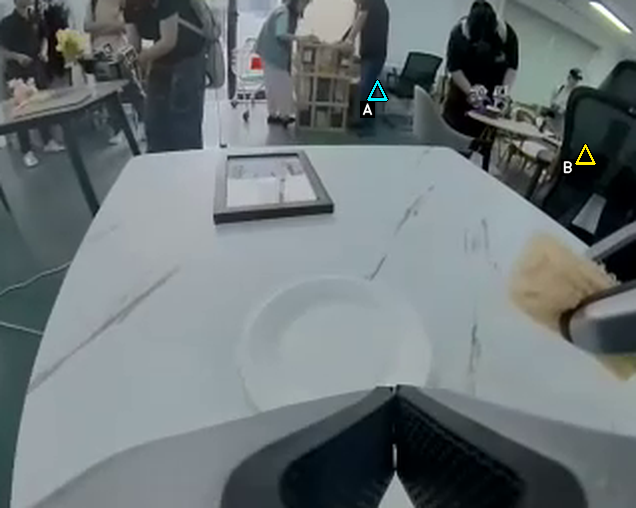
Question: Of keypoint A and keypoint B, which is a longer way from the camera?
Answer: Comparing keypoint A with keypoint B, the object at greater depth is keypoint A.

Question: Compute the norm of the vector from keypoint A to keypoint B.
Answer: The distance separating keypoint A and keypoint B is roughly 265.2 cm.

